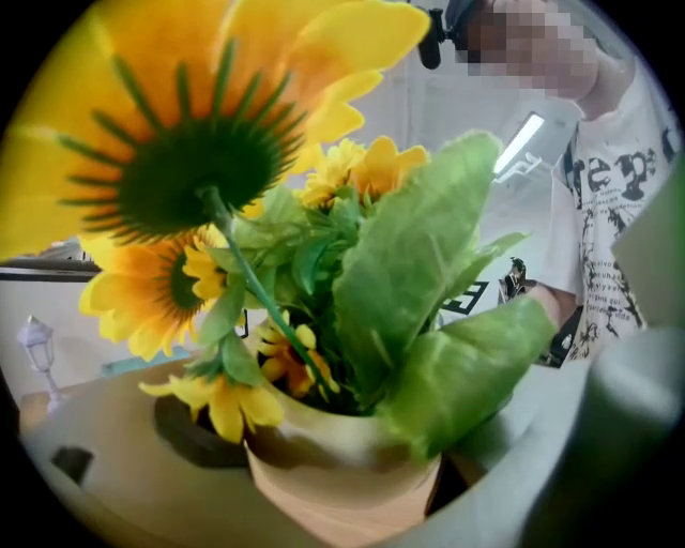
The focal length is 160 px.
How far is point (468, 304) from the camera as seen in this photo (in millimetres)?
135

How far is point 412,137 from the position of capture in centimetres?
204.9

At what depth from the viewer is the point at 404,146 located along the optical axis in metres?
2.220
